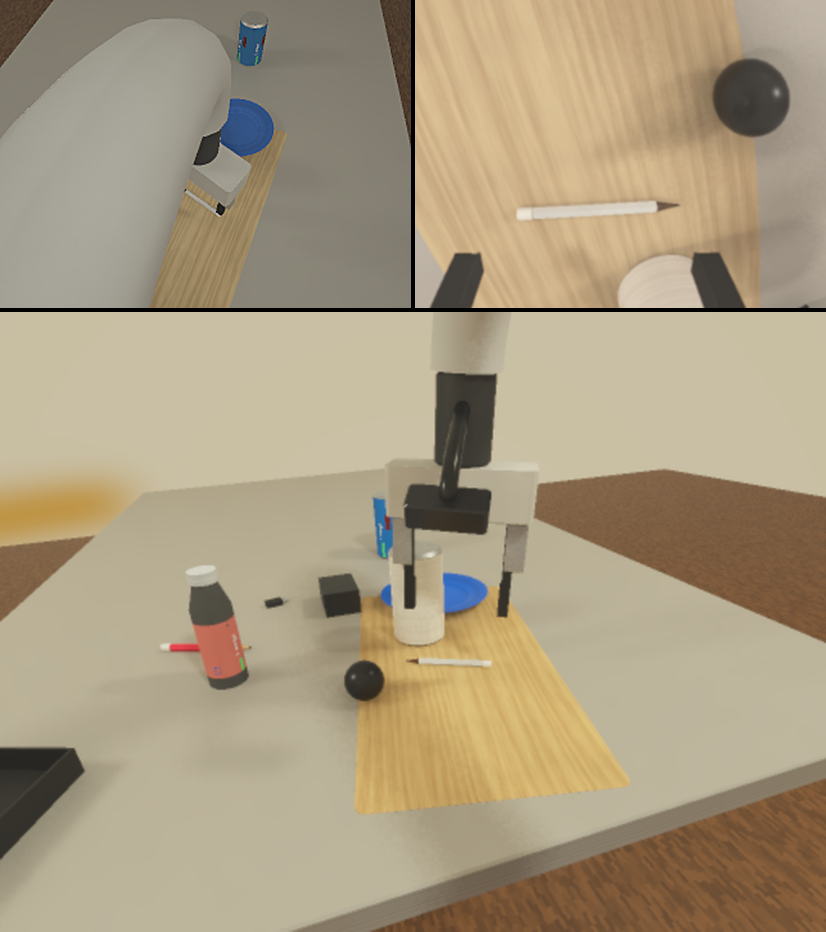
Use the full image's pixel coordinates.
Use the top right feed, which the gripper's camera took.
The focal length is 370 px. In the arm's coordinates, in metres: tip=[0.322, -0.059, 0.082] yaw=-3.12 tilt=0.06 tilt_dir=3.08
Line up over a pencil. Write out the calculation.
Pencil: pixel (593, 210)
Going straight down, the gripper lands at: (579, 180)
Offset right in the image ≈ 0.008 m
Offset up in the image ≈ -0.017 m
Image right, in the arm's axes = (cos(yaw), sin(yaw)) = (cos(-3.12), sin(-3.12)) = (-1.000, -0.022)
Image up, in the arm's axes = (-sin(yaw), cos(yaw)) = (0.022, -1.000)
Move = offset right * image right + offset up * image up = 0.008 * (-1.000, -0.022) + (-0.017) * (0.022, -1.000) = (-0.008, 0.017) m
Target = tip + move = (0.322, -0.059) + (-0.008, 0.017) = (0.314, -0.042) m
Length of the move = sqrt((-0.008)^2 + 0.017^2) = 0.019 m
Already lined up (within 0.02 m)? 0.019 < 0.02, so yes
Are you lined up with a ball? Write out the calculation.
Ball: pixel (750, 97)
Going straight down, the gripper lands at: (579, 180)
Offset right in the image ≈ 0.079 m
Offset up in the image ≈ 0.061 m
Image right, in the arm's axes = (cos(yaw), sin(yaw)) = (cos(-3.12), sin(-3.12)) = (-1.000, -0.022)
Image up, in the arm's axes = (-sin(yaw), cos(yaw)) = (0.022, -1.000)
Move = offset right * image right + offset up * image up = 0.079 * (-1.000, -0.022) + 0.061 * (0.022, -1.000) = (-0.078, -0.063) m
Target = tip + move = (0.322, -0.059) + (-0.078, -0.063) = (0.244, -0.122) m
Length of the move = sqrt((-0.078)^2 + (-0.063)^2) = 0.100 m
Lined up (within 0.02 m)? 0.100 >= 0.02, so no
